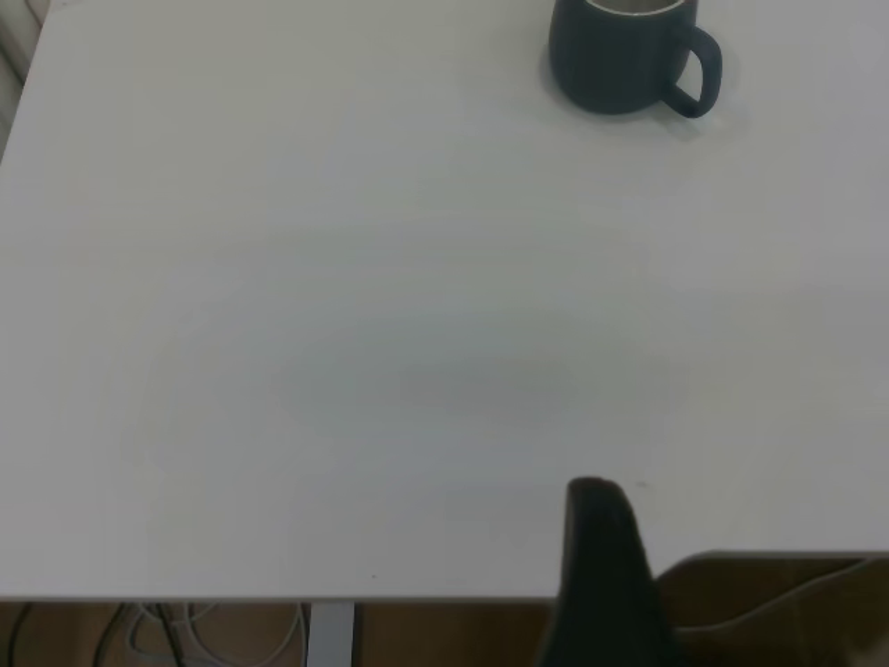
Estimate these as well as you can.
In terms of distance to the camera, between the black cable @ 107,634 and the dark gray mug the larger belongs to the black cable.
